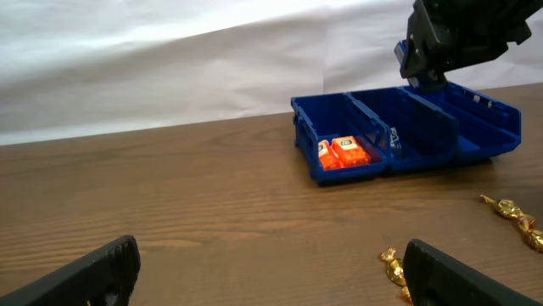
end effector to the blue tray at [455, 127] axial: 11.8 inches
the blue tray L/R of the gripper: right
measured fingertip distance to the orange box at [353, 155]: 12.9 inches
